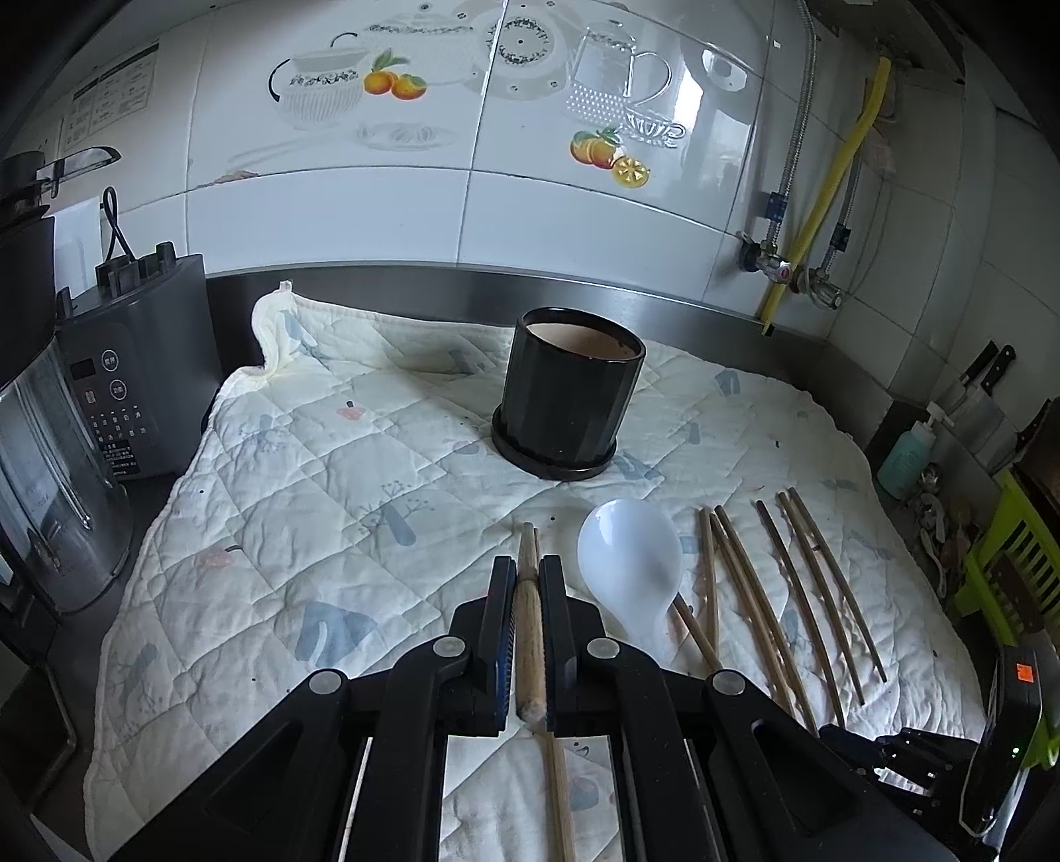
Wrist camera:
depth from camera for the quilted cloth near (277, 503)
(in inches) The quilted cloth near (277, 503) has a depth from the camera of 10.0 in.
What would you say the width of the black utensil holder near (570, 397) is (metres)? Width-wise, the black utensil holder near (570, 397) comes in at 0.099 m.
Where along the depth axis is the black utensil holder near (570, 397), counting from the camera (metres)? The estimated depth of the black utensil holder near (570, 397) from the camera is 0.294 m.
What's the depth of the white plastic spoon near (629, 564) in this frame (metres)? The estimated depth of the white plastic spoon near (629, 564) from the camera is 0.269 m.
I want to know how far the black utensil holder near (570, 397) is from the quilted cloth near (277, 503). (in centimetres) Taking depth into account, the black utensil holder near (570, 397) and the quilted cloth near (277, 503) are 22.9 cm apart.
